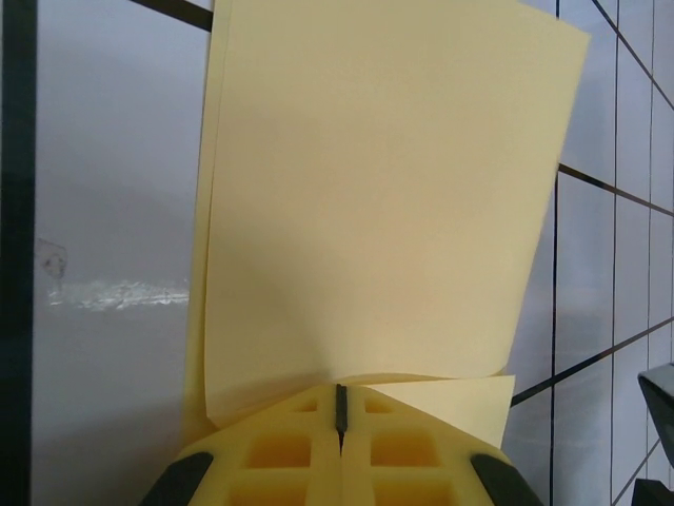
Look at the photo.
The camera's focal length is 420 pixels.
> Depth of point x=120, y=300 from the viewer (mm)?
67mm
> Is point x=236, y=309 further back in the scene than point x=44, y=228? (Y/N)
Y
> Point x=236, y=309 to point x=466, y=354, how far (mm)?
83mm
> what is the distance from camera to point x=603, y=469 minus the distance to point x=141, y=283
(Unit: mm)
180mm
